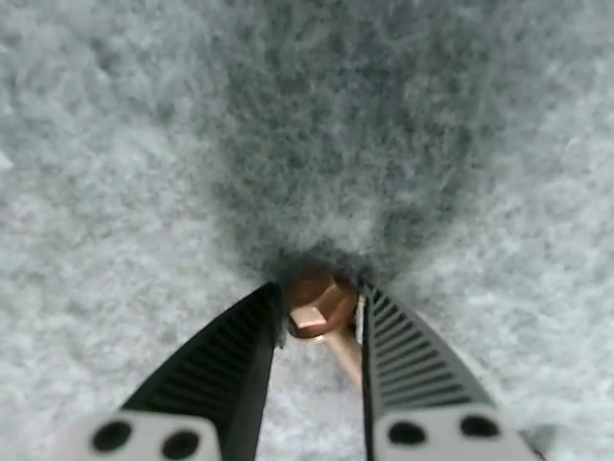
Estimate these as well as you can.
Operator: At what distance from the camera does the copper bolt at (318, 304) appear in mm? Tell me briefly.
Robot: The camera is 115 mm from the copper bolt at (318, 304).
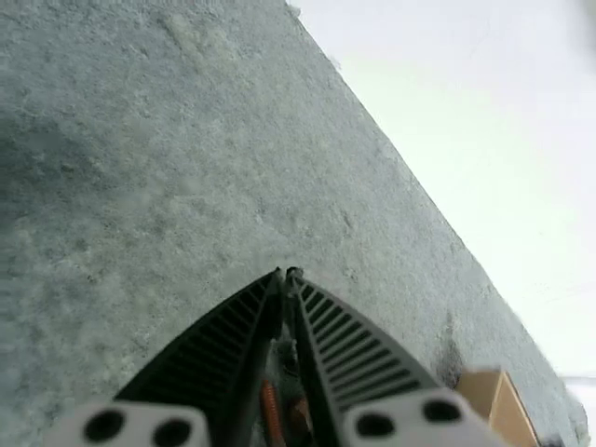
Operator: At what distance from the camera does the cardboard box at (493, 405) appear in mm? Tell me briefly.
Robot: The camera is 339 mm from the cardboard box at (493, 405).
